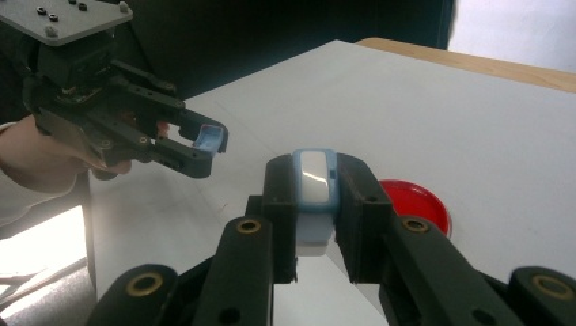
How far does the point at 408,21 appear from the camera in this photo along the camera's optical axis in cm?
134.0

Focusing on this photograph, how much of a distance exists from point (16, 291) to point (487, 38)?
2292mm

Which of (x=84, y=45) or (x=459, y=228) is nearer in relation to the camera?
(x=84, y=45)

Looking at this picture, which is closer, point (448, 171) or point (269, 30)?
point (448, 171)

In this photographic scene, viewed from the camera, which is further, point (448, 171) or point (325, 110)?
point (325, 110)

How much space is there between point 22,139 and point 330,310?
0.831 ft

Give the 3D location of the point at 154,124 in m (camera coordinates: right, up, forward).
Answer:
(-0.111, 0.032, 0.245)

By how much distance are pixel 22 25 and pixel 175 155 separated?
0.104 metres

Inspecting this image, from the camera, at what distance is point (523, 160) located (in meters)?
0.259

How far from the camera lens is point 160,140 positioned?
0.659 ft

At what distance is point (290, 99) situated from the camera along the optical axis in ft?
1.426

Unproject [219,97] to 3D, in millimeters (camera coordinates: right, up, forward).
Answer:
(-112, 108, 486)

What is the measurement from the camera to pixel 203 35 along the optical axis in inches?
43.68

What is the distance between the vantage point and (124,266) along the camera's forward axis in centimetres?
24.9

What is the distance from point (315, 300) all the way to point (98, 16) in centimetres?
22.8

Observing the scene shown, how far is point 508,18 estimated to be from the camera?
1.349 meters

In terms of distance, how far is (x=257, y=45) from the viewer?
48.51 inches

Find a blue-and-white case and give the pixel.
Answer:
[314, 194]
